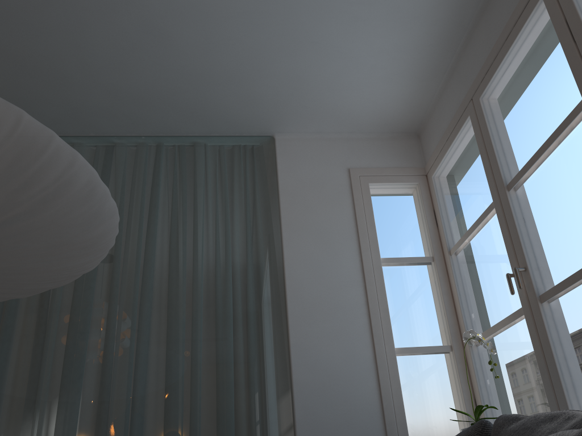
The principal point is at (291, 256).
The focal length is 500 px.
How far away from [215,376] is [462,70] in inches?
80.7

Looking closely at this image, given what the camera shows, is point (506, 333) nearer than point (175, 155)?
No

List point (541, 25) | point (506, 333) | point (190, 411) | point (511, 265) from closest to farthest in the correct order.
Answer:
point (511, 265)
point (190, 411)
point (506, 333)
point (541, 25)

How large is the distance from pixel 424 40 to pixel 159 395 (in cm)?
224

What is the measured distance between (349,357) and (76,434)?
4.54ft

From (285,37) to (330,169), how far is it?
0.88 meters

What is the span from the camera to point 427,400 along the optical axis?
2854 centimetres

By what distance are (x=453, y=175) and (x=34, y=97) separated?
3480 centimetres

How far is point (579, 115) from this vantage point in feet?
54.1

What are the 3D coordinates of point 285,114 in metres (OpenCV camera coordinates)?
(-0.04, -0.85, 3.03)

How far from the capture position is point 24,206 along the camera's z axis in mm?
1376

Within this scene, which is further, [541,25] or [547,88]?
[541,25]

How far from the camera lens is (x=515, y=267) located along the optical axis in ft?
6.93

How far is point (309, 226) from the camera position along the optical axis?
9.68 feet

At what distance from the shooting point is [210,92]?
2.82 metres

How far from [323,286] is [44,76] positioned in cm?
185

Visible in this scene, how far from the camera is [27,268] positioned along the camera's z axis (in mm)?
1654

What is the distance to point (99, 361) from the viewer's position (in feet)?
8.27

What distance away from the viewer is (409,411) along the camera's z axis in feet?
93.0

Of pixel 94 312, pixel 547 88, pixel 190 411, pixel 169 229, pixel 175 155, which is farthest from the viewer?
pixel 547 88

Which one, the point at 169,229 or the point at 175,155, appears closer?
the point at 169,229

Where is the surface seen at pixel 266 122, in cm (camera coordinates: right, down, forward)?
(-15, -82, 308)

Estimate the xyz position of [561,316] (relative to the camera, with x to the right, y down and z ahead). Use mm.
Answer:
(17306, 3894, 32185)
